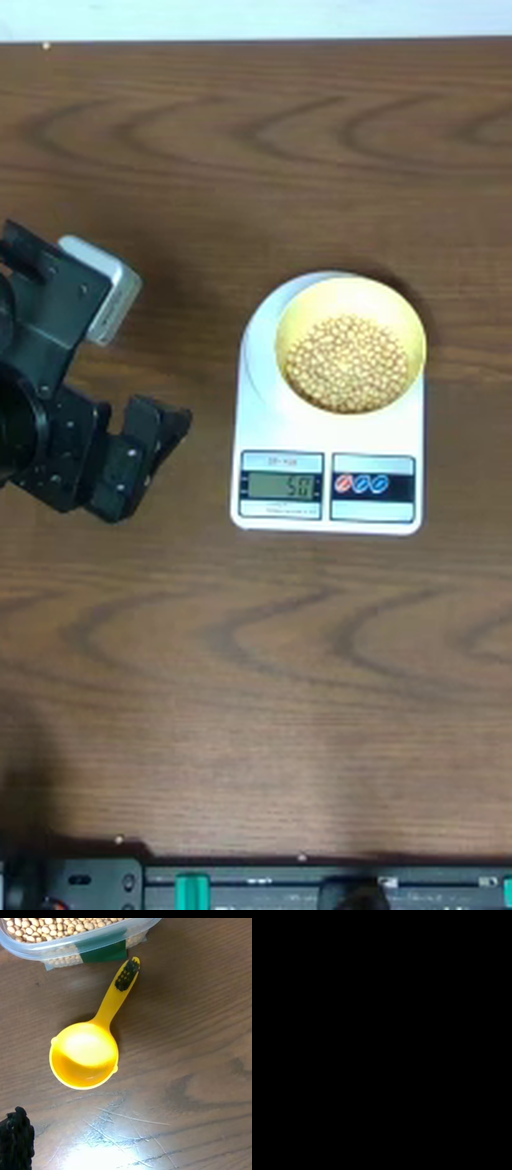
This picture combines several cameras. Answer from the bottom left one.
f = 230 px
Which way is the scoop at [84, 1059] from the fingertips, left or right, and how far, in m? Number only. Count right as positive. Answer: -0.053
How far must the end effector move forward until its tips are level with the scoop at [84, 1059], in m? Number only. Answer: 0.129
